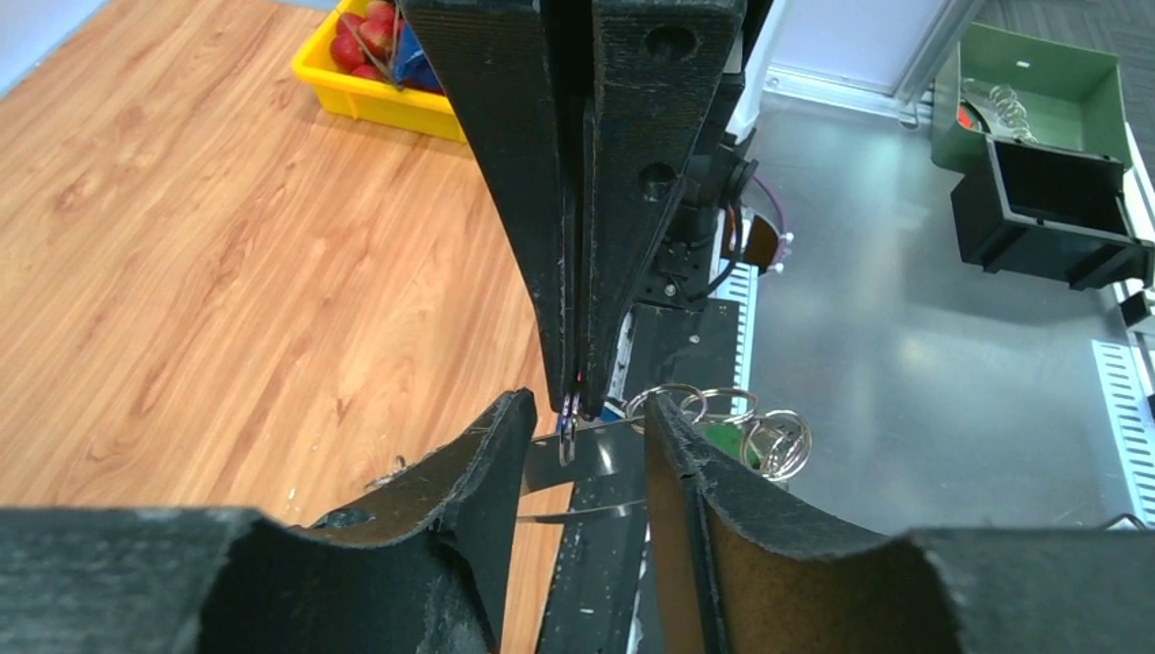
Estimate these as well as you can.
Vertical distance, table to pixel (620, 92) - 0.40 m
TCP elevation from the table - 0.33 m
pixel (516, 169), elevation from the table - 0.38 m
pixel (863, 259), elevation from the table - 0.00 m
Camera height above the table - 0.47 m
